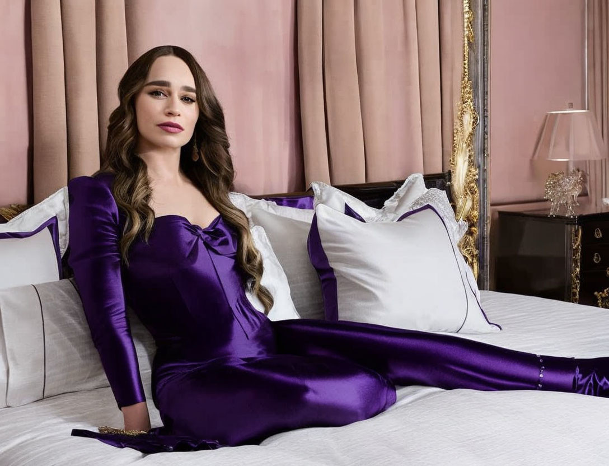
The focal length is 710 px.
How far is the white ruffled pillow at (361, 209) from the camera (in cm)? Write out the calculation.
Edge pixels: (314, 201), (427, 191)
Actual size ≈ 38.1 cm
Size in pixels = √((427 − 314)² + (201 − 191)²) = 113 px
Depth = focal length × actual size ÷ size in pixels = 710 × 38.1 ÷ 113 = 239.4 cm
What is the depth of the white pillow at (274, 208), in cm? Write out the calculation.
Edge pixels: (229, 198), (312, 217)
Actual size ≈ 26.7 cm
Size in pixels = √((312 − 229)² + (217 − 198)²) = 85 px
Depth = focal length × actual size ÷ size in pixels = 710 × 26.7 ÷ 85 = 223.0 cm
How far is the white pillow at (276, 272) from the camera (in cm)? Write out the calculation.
Edge pixels: (253, 224), (284, 320)
Actual size ≈ 26.9 cm
Size in pixels = √((284 − 253)² + (320 − 224)²) = 101 px
Depth = focal length × actual size ÷ size in pixels = 710 × 26.9 ÷ 101 = 189.1 cm
